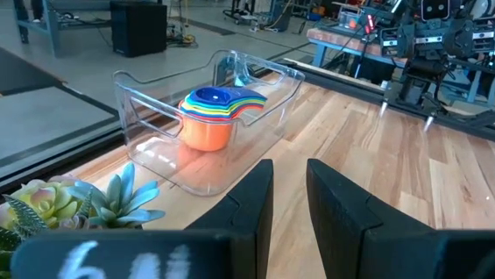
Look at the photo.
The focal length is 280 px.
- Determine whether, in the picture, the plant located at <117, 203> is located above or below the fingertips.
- below
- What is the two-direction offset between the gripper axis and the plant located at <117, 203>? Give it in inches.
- 4.3 inches left and 2.3 inches down
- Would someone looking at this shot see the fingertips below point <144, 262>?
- no
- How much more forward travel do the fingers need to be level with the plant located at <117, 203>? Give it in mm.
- 60 millimeters
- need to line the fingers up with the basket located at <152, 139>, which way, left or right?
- left
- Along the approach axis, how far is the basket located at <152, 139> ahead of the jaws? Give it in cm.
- 24.8 centimeters
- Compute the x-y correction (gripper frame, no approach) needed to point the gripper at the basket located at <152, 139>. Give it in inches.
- 6.4 inches left and 3.7 inches down
